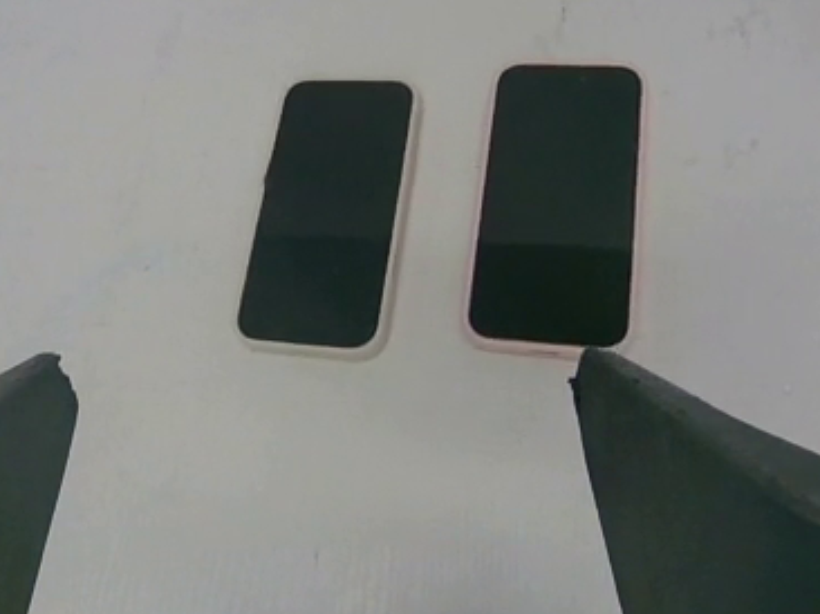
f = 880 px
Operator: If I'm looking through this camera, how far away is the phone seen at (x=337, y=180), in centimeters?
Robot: 44.0
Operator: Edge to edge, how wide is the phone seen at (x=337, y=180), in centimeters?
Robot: 7.2
